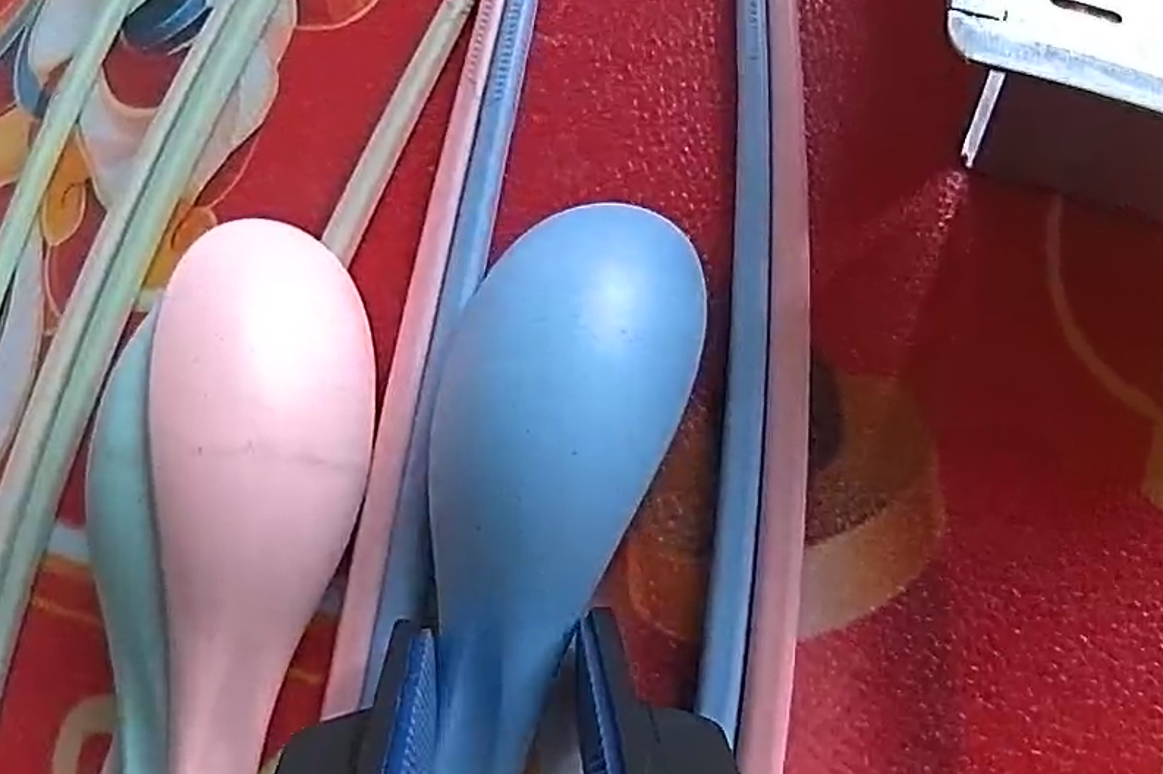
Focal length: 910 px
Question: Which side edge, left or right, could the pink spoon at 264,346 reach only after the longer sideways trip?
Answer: right

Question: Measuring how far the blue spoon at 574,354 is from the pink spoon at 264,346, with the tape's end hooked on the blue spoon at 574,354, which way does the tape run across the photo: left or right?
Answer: left

